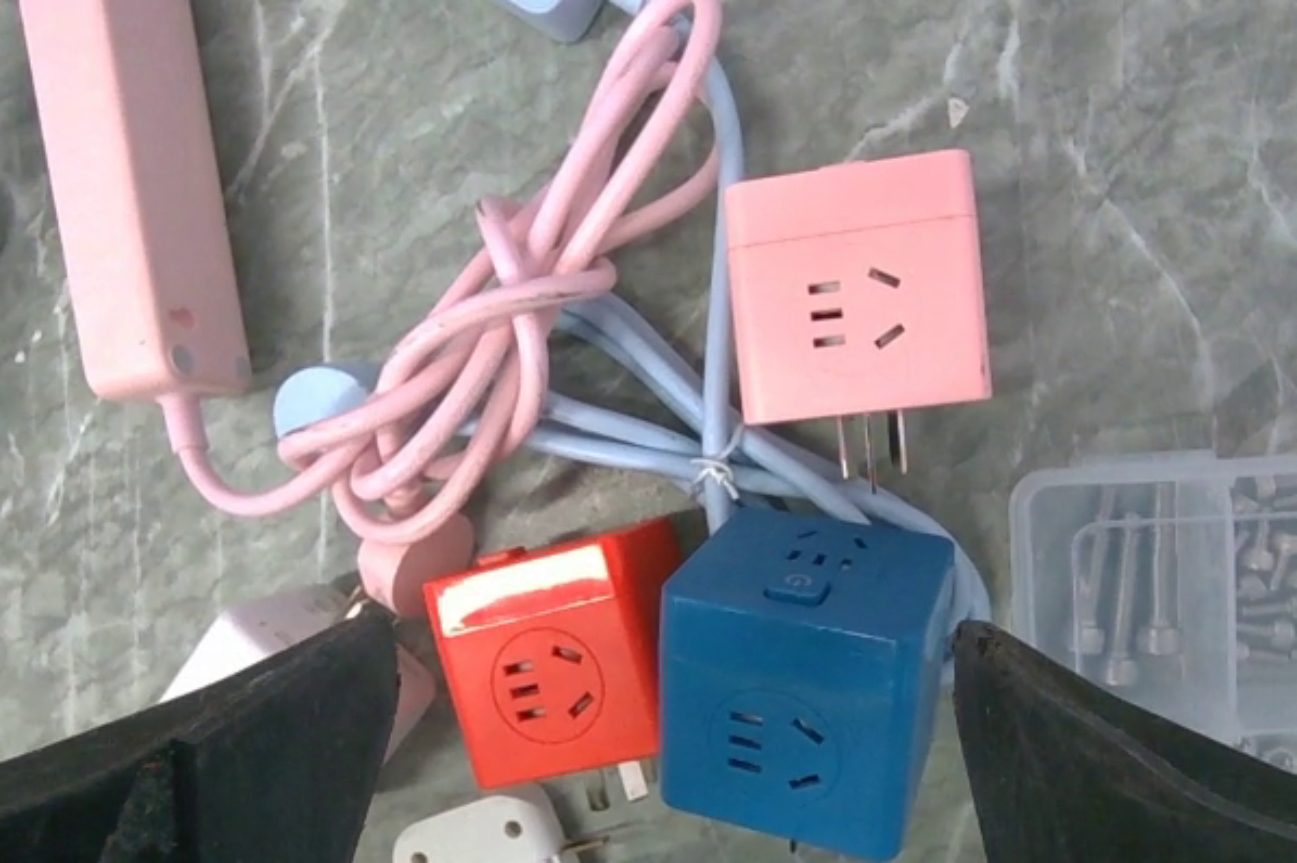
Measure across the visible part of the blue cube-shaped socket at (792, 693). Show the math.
Physical size ≈ 8.1 cm
Edge pixels: (770, 832), (822, 517)
Apparent size = √((822 − 770)² + (832 − 517)²) = 319 px
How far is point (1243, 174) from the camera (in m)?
0.257
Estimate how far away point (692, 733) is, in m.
0.221
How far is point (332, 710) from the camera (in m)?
0.122
